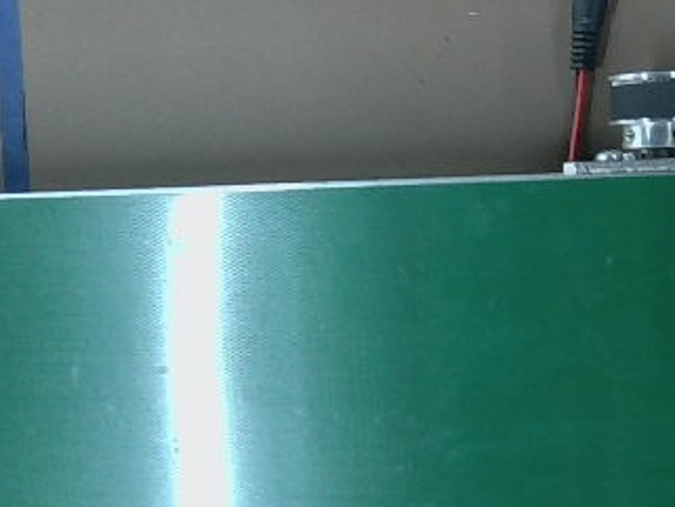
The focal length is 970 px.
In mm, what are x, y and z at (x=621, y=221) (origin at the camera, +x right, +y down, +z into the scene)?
(75, -8, 250)

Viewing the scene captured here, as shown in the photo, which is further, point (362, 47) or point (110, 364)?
point (362, 47)

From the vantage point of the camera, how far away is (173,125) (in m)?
0.354

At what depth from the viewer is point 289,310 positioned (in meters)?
0.281

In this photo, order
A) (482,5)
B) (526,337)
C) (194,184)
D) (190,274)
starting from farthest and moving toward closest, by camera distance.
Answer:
1. (194,184)
2. (482,5)
3. (190,274)
4. (526,337)

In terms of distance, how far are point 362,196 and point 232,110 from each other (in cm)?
9.4

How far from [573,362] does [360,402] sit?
6.1cm

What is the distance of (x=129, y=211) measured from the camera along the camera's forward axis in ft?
0.955

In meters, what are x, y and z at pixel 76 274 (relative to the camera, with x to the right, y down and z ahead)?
(-0.076, 0.006, 0.297)

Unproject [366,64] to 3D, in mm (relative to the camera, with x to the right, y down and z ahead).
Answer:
(10, -65, 332)

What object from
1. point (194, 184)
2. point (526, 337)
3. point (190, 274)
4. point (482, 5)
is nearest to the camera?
point (526, 337)

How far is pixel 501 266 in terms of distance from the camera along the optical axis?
26.1cm

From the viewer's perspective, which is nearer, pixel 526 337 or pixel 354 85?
pixel 526 337

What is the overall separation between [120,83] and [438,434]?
0.576 feet

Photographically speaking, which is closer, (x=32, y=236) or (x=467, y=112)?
(x=32, y=236)

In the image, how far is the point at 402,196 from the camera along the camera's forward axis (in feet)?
0.876

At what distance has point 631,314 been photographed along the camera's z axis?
0.827 ft

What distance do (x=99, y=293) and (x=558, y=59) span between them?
161 mm

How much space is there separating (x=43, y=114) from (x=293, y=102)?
0.094 metres

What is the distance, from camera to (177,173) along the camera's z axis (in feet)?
1.165

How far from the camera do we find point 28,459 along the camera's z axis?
0.306 m

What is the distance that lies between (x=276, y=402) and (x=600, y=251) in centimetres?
10.2

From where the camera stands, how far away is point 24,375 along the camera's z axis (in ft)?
0.999
